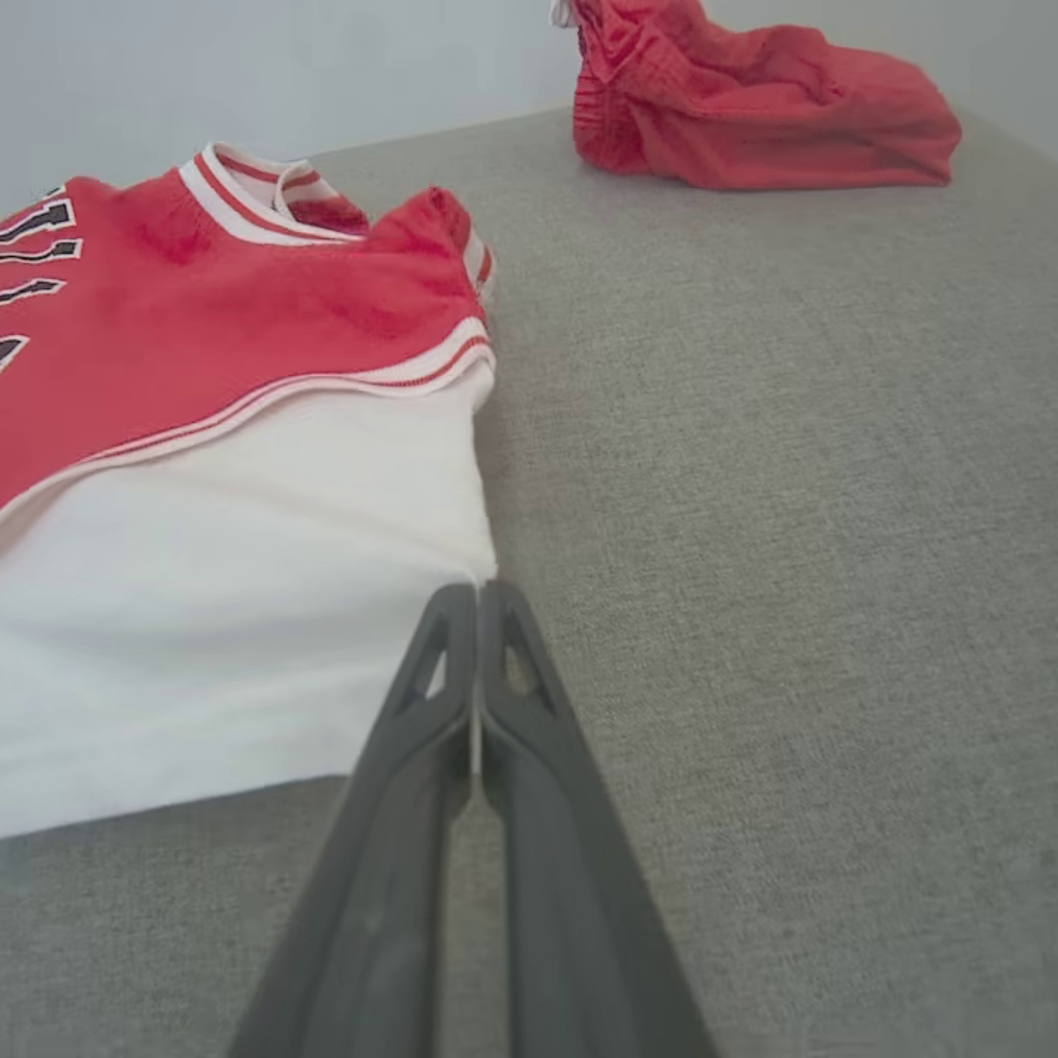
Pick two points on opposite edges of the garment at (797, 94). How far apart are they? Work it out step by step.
Actual span ~ 14.2 cm
Endpoints: (575, 94), (939, 94)
Span in pixels = 939 - 575 = 364 px
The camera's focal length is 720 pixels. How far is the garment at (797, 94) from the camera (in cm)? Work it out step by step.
Depth = focal length * actual span / span in pixels = 720 * 14.2 / 364 = 28.1 cm
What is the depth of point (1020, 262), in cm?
24.6
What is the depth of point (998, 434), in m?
0.194
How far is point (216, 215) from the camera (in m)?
0.245
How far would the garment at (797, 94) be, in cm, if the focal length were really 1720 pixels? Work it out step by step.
Depth = focal length * actual span / span in pixels = 1720 * 14.2 / 364 = 67.1 cm
